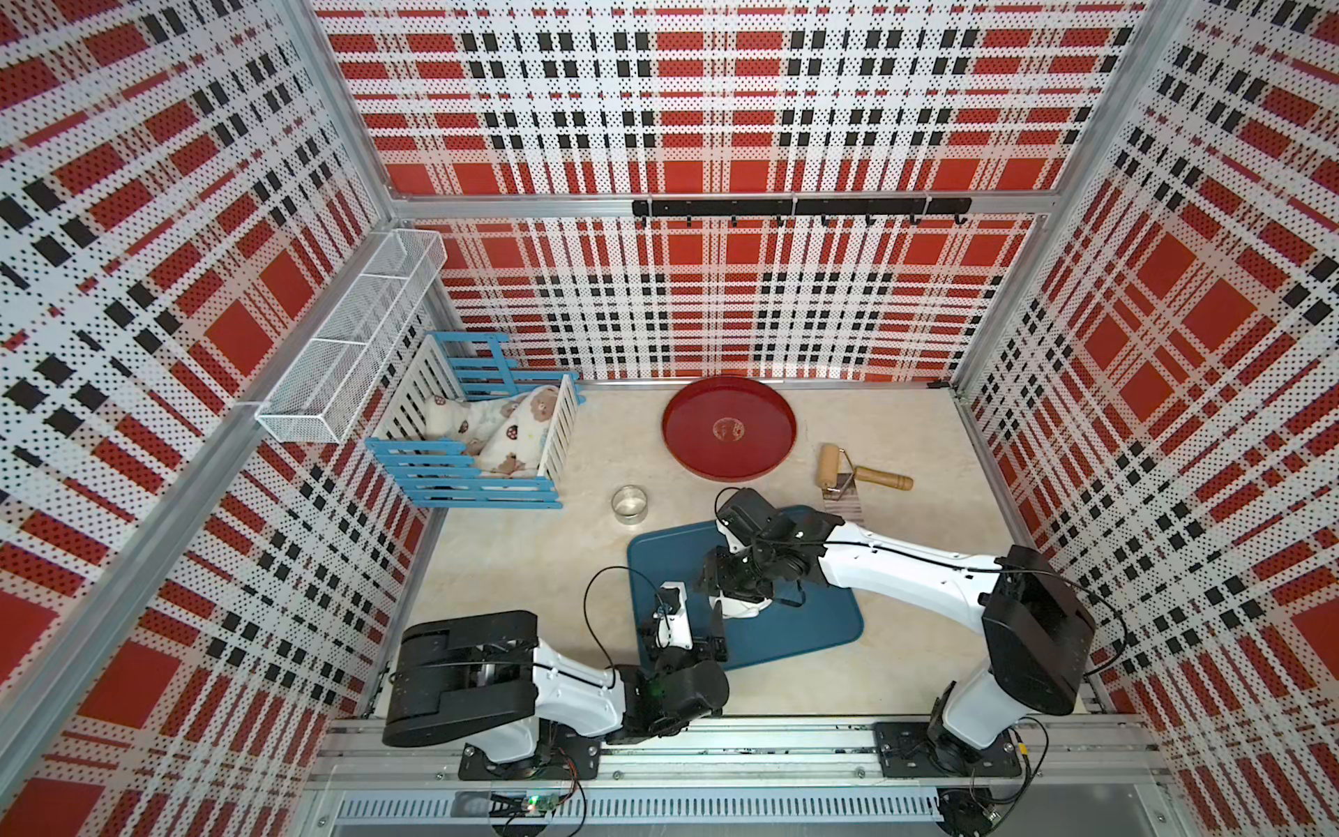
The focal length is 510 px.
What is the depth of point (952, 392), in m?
1.24
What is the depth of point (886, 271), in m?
1.06
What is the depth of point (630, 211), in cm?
90.6
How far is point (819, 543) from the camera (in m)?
0.59
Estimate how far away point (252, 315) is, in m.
0.65
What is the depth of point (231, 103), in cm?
62.4
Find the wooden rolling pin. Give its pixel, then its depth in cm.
(835, 471), 105.1 cm
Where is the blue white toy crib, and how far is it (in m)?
(464, 425), 1.083 m
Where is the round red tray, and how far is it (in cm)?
(725, 430), 114.3 cm
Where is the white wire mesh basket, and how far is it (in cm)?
(324, 390), 70.4 cm
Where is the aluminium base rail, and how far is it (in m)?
(731, 773), 0.743 m
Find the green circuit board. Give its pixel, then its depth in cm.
(536, 803), 70.2 cm
